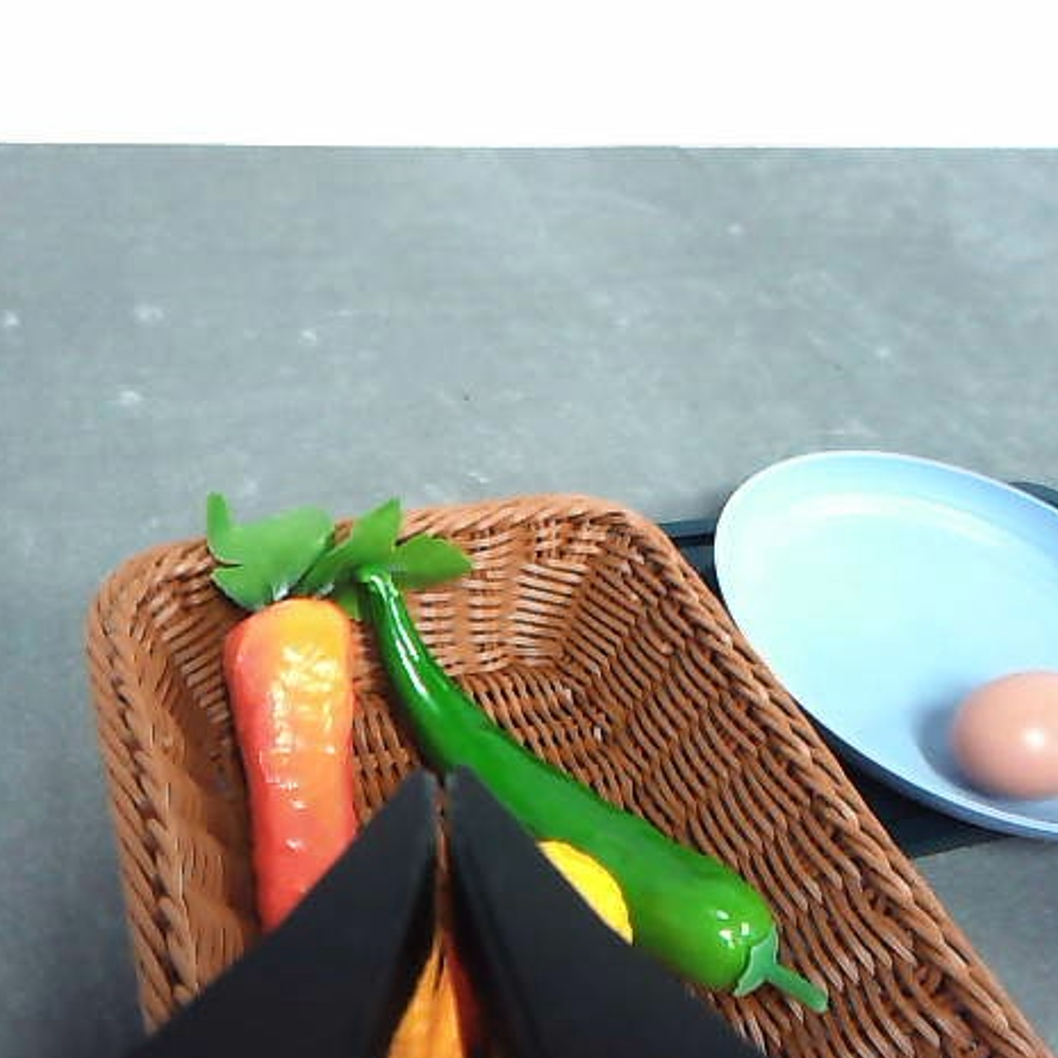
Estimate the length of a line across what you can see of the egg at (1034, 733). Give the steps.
Actual size ≈ 4.5 cm
Endpoints: (1034, 672), (1034, 797)
Size in pixels = 797 - 672 = 125 px
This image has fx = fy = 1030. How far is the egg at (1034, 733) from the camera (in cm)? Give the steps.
Depth = focal length · actual size / size in pixels = 1030 · 4.5 / 125 = 37.1 cm
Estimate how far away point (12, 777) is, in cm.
33.3
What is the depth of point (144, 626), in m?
0.309
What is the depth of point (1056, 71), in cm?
88.6
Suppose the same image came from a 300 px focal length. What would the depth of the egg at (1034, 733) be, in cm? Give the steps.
Depth = focal length · actual size / size in pixels = 300 · 4.5 / 125 = 10.8 cm
